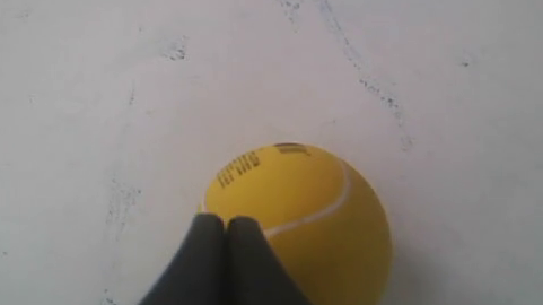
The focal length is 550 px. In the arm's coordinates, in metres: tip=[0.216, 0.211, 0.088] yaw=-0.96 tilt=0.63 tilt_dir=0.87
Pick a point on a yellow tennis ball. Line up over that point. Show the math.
Yellow tennis ball: at (321, 218)
Going straight down, the gripper lands at: (260, 257)
Offset right in the image ~ 0.022 m
Offset up in the image ~ 0.010 m
Image right, in the arm's axes = (cos(yaw), sin(yaw)) = (cos(-0.96), sin(-0.96)) = (0.574, -0.819)
Image up, in the arm's axes = (-sin(yaw), cos(yaw)) = (0.819, 0.574)
Move = offset right * image right + offset up * image up = 0.022 * (0.574, -0.819) + 0.010 * (0.819, 0.574) = (0.021, -0.012) m
Goal = tip + move = (0.216, 0.211) + (0.021, -0.012) = (0.237, 0.199) m
Length of the move = sqrt(0.021**2 + (-0.012)**2) = 0.024 m
Lined up before moving (within 0.02 m)? 0.024 >= 0.02, so no
